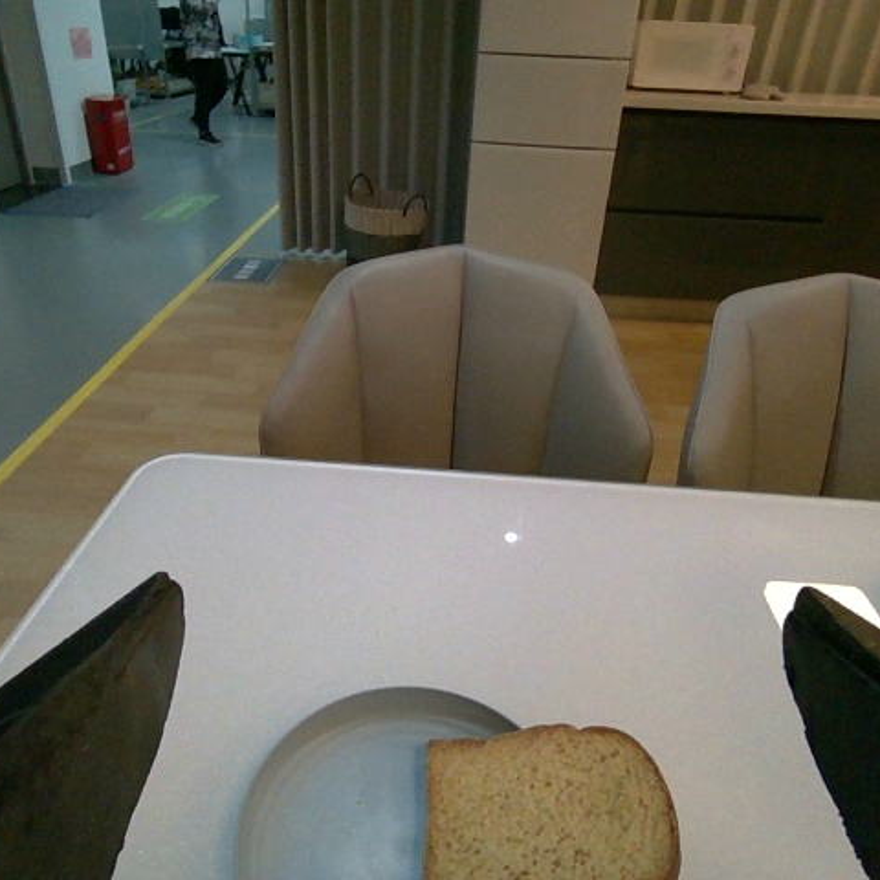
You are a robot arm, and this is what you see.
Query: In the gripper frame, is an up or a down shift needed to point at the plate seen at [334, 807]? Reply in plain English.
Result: In gripper coordinates, the vertical direction toward the plate seen at [334, 807] is down.
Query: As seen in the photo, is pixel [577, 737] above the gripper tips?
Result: No.
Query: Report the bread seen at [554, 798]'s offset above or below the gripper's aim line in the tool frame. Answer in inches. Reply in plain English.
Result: In the gripper's own frame, the vertical correction needed to align with the bread seen at [554, 798] is 12.2 in down.
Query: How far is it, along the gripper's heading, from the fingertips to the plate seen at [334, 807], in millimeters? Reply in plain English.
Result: Measured along the approach axis, the fingertips are short of the plate seen at [334, 807] by 203 mm.
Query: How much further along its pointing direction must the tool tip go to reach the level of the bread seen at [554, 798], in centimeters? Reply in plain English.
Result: The axial distance from the jaws to the bread seen at [554, 798] is 18.3 cm.
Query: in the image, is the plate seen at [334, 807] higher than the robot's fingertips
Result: No.
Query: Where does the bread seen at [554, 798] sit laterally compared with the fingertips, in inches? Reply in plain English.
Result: The off-center distance of the bread seen at [554, 798] from the gripper centerline is 2.8 in to the right.
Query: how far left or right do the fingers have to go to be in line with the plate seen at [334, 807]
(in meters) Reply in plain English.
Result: With respect to the gripper tips, the lateral displacement of the plate seen at [334, 807] is 0.057 m to the left.
